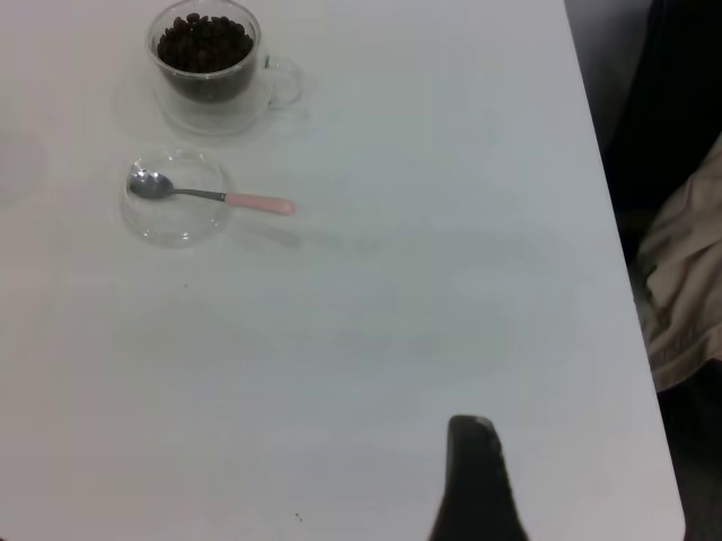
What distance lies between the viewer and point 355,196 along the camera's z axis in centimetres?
56.2

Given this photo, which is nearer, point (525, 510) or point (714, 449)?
point (525, 510)

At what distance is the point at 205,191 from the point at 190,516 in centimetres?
25.3

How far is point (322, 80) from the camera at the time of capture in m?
0.623

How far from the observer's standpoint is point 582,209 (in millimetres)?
566

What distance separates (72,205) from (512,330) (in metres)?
0.355

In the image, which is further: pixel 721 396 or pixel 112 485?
pixel 721 396

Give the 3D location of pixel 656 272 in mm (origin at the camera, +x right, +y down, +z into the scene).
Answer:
(377, -6, 868)

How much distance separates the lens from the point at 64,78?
0.610 m

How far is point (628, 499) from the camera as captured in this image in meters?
0.454

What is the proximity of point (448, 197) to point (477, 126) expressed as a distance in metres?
0.083

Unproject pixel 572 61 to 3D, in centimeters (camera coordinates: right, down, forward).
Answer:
(20.4, -20.2, 64.9)

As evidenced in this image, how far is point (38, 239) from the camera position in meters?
0.530

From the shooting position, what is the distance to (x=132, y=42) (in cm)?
63.5

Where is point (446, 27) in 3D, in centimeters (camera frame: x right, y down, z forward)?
(8.7, -24.0, 66.3)

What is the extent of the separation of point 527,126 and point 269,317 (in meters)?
0.288

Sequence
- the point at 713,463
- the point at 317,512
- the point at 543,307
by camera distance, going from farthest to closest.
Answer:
1. the point at 713,463
2. the point at 543,307
3. the point at 317,512

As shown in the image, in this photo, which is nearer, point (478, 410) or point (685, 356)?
point (478, 410)

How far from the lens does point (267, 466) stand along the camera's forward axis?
45.4cm

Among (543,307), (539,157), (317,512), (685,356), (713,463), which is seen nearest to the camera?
(317,512)

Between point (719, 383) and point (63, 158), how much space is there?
0.680 m

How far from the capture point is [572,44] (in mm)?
659

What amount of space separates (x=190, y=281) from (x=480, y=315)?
0.720 feet
